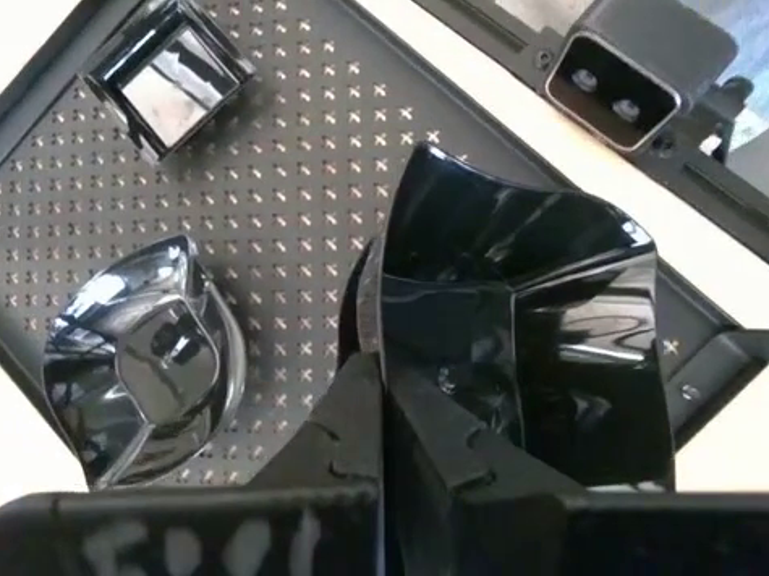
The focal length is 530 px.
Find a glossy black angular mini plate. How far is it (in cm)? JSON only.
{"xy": [169, 68], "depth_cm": 24.2}
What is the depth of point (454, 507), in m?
0.060
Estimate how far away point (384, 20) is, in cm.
23.2
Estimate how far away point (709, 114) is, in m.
0.168
